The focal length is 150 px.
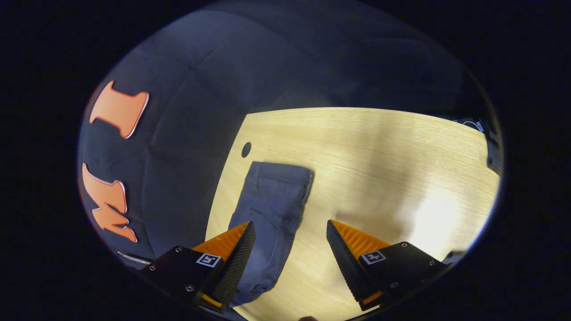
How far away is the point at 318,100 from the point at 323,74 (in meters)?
0.139

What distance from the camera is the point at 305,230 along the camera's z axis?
204 millimetres

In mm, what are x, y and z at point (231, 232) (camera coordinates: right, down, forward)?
(-51, 72, 112)

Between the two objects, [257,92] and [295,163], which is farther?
[257,92]

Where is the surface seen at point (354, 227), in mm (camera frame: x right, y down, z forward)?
(89, 93, 153)

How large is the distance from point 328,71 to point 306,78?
0.331 feet

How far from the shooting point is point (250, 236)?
0.401 feet

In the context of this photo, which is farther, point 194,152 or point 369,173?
point 194,152

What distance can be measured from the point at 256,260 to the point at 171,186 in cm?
43.9

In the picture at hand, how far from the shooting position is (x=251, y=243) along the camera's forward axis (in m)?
0.120

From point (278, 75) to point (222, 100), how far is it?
23.7cm

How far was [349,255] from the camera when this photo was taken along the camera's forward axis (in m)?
0.072

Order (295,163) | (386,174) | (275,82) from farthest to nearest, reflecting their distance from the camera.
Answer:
(275,82) > (295,163) > (386,174)

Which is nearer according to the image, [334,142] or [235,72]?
[334,142]

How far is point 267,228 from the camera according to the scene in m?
0.254

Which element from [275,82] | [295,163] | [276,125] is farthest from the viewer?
[275,82]

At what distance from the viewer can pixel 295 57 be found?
0.382m

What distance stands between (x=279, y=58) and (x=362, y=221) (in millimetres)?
581

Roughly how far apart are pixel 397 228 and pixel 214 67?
66.7 cm

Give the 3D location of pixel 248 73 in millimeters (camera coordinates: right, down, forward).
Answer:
(-141, -385, 423)

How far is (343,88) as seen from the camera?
51.1 cm

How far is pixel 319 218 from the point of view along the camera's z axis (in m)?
0.196

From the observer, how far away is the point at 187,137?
1.362 feet
